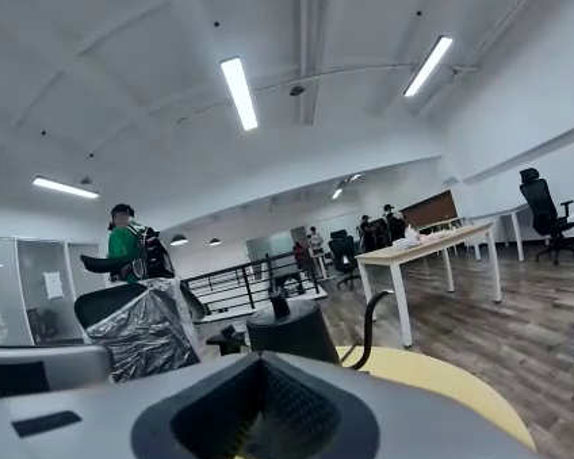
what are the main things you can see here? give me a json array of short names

["person in green", "backpack", "office chairs", "plastic wrap", "long table", "black kettle", "yellow surface", "railing", "ceiling lights", "people in the background"]

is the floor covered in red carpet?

no, it's greyish wood-look flooring

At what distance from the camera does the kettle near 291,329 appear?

23 centimetres

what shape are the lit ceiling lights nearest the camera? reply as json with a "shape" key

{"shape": "long thin rectangle"}

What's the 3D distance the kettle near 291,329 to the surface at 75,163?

526 centimetres

